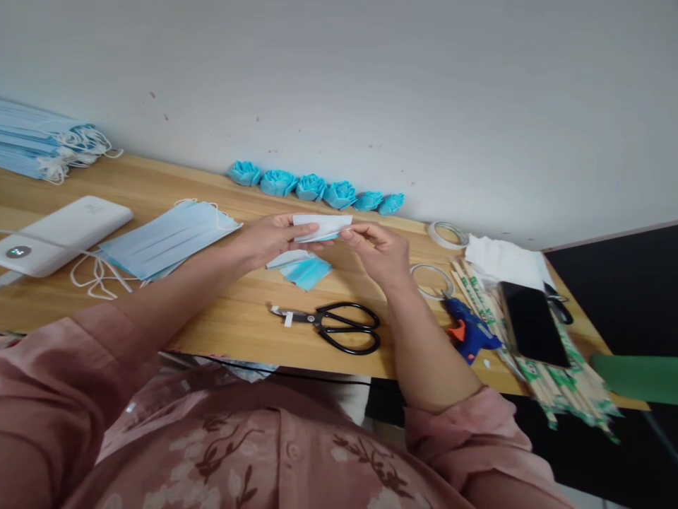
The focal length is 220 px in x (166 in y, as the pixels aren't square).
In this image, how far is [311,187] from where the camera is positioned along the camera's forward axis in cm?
41.3

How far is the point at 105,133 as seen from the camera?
0.317 m

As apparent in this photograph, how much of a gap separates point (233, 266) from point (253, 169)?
28.0 centimetres

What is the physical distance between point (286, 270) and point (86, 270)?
256 mm

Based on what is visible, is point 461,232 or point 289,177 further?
point 461,232

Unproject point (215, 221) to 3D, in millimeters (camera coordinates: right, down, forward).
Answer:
(-194, -68, 318)

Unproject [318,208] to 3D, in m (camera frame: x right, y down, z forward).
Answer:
(-0.043, -0.120, 0.441)

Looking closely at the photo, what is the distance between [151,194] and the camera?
308 mm

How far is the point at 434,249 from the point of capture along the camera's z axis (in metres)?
0.509

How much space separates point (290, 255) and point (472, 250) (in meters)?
0.402

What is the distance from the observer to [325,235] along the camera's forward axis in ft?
0.949

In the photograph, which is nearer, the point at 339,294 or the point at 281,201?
the point at 339,294

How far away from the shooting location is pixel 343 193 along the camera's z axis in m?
0.432

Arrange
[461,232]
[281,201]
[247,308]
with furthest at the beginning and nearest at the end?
1. [461,232]
2. [281,201]
3. [247,308]

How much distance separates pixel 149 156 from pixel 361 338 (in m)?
0.550

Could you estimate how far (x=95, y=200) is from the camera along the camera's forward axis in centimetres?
23.2

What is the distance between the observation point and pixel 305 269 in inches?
13.21

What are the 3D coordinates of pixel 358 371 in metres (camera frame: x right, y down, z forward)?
(0.022, 0.195, 0.292)

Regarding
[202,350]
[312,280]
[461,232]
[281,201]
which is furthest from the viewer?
[461,232]

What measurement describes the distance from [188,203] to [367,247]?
0.979 ft

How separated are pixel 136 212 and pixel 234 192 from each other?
166 millimetres

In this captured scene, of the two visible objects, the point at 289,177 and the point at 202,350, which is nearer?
the point at 202,350

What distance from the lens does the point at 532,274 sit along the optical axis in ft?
1.806
